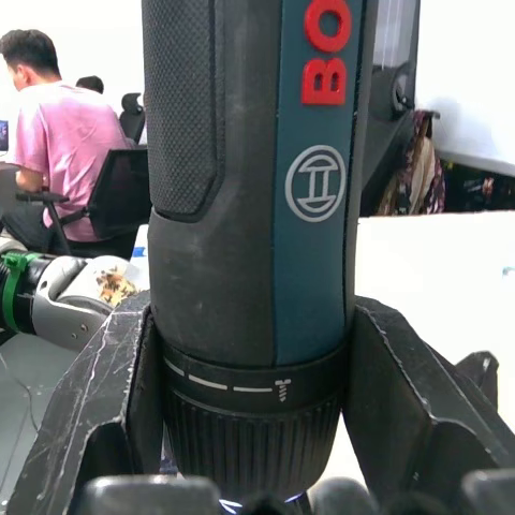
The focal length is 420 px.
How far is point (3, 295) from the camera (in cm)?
26.1
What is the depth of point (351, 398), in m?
0.081
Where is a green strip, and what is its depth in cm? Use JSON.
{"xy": [17, 262], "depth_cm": 26.1}
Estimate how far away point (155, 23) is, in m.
0.062
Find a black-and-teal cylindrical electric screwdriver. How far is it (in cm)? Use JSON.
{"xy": [255, 83], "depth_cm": 5.8}
